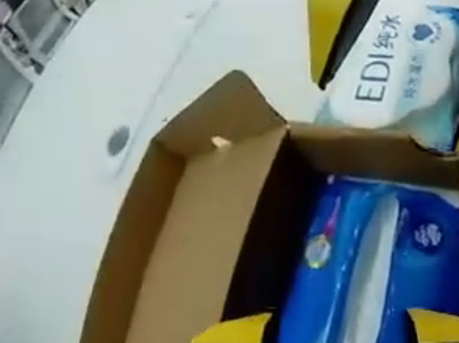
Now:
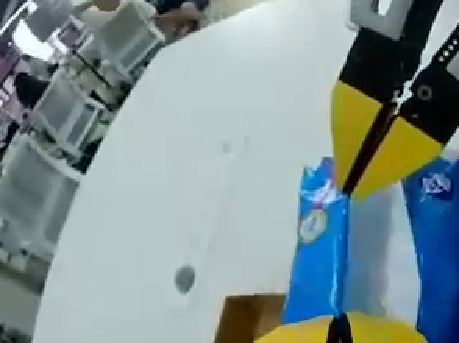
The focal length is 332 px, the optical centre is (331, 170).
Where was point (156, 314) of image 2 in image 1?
[83, 183]
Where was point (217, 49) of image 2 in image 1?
out of view
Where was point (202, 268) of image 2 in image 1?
[137, 127]
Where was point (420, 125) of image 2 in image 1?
moved
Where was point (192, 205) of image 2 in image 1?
[143, 69]
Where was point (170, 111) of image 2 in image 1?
out of view
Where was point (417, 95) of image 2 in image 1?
moved
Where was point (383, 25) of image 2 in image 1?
moved
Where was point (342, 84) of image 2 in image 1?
moved
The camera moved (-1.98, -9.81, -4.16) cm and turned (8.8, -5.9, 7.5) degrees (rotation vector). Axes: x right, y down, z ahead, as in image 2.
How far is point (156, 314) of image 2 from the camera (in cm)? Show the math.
Same point in image 1: (83, 183)
Lens distortion: too large to triangulate
Depth by eye ~ 39.1 cm
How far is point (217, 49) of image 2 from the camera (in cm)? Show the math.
Same point in image 1: out of view, so can't triangulate
Depth by eye ~ 73.8 cm
